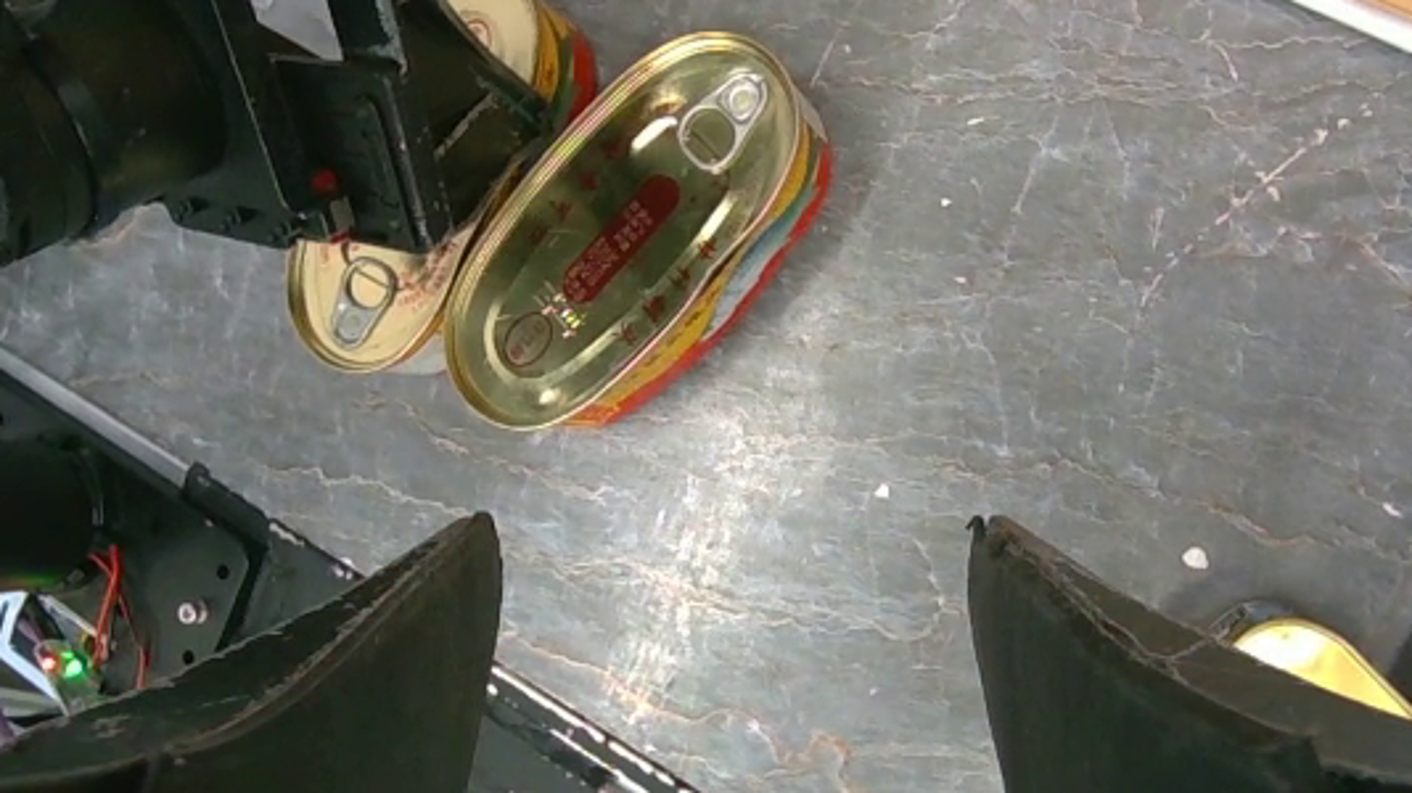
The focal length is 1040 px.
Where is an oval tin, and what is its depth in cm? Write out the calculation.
Location: (665, 181)
Edge pixels: (464, 395), (779, 63)
Size in pixels = sqrt((779 - 464)^2 + (395 - 63)^2) = 458 px
Physical size: about 14.6 cm
Distance = focal length * physical size / size in pixels = 1040 * 14.6 / 458 = 33.2 cm
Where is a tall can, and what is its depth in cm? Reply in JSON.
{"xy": [363, 300], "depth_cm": 35.6}
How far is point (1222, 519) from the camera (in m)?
0.31
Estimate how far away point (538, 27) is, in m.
0.33
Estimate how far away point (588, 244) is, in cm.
33.1
